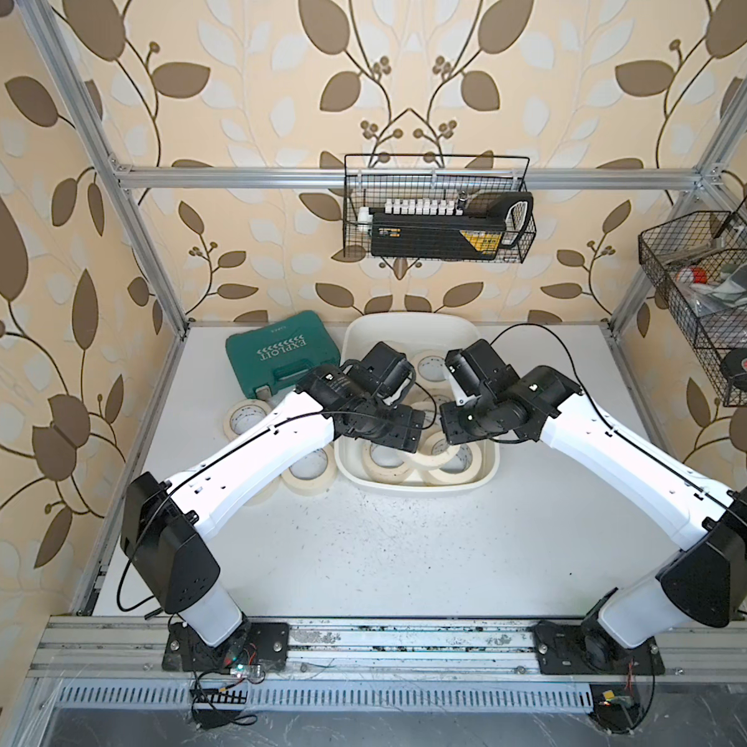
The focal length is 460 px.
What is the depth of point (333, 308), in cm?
122.9
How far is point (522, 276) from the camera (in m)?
1.151
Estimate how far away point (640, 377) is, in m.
1.185
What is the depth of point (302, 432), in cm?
50.7
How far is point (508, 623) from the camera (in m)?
0.782
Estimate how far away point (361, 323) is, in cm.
111.9
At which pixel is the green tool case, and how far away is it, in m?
(257, 358), 1.106 m
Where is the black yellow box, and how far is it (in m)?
(491, 225), 0.849 m
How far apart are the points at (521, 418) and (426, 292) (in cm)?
70.7
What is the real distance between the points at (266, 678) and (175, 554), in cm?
45.9
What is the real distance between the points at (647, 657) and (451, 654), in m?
0.314
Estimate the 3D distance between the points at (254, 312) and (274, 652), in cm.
80.5
